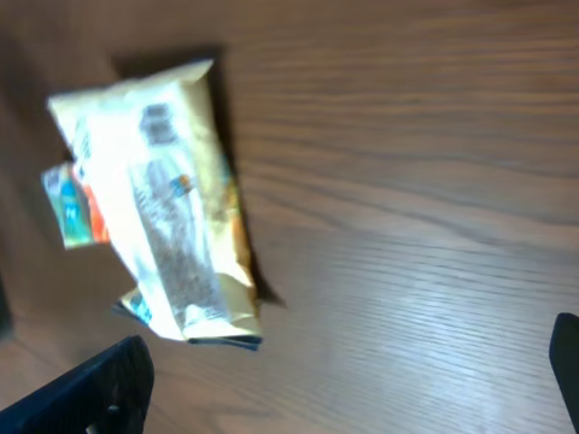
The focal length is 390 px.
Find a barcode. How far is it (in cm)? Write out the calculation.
Pixel: (156, 125)
Opposite edges: (152, 104), (161, 144)
Apparent span = sqrt((161 - 152)^2 + (144 - 104)^2) = 41 px
Actual span ≈ 2.6 cm
Distance from the camera = focal length * actual span / apparent span = 390 * 2.6 / 41 = 24.7 cm
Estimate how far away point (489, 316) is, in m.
0.237
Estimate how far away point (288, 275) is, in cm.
29.7
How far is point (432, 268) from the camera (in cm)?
24.5
